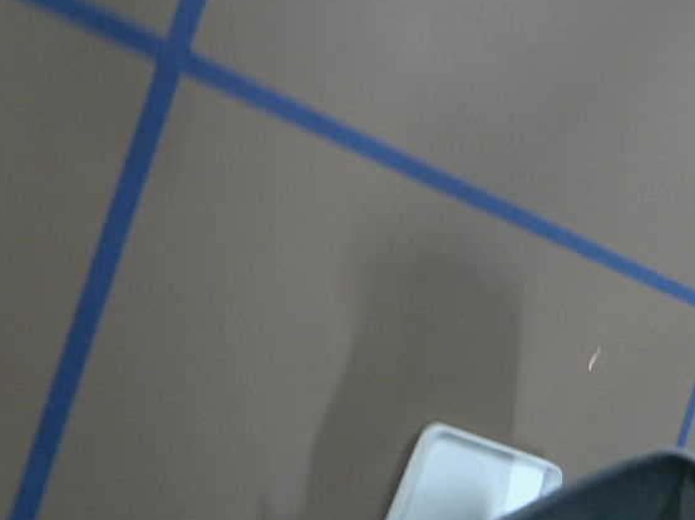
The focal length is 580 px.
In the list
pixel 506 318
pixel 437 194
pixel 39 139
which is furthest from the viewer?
pixel 506 318

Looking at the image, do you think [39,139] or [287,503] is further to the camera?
[287,503]

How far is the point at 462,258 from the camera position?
0.329 meters

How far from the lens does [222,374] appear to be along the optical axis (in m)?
0.277

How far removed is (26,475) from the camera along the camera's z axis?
24.6 centimetres

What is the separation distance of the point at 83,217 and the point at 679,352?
0.385 metres

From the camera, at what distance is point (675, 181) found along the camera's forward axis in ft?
1.298

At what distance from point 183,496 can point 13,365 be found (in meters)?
0.096

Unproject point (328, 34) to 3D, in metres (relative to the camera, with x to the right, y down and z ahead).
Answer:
(-0.010, -0.113, 0.291)

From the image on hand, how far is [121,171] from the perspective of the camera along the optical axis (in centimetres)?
25.6

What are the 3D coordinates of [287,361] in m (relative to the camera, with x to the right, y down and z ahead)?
(-0.029, 0.050, 0.290)

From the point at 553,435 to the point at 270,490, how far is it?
18.0 centimetres

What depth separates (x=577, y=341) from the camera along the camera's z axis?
36.5 centimetres

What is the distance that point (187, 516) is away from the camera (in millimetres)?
273

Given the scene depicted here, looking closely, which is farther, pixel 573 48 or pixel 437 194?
pixel 573 48

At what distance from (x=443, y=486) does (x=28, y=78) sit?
0.943ft

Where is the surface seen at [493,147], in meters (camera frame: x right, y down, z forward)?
(0.084, -0.065, 0.334)

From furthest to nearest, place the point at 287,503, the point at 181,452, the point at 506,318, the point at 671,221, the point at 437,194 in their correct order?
the point at 671,221
the point at 506,318
the point at 437,194
the point at 287,503
the point at 181,452

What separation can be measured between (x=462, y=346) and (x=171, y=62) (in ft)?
0.692

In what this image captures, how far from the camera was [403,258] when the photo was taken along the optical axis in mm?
313

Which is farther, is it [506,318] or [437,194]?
[506,318]

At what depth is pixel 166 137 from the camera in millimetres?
262

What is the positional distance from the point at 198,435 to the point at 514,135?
0.237 meters
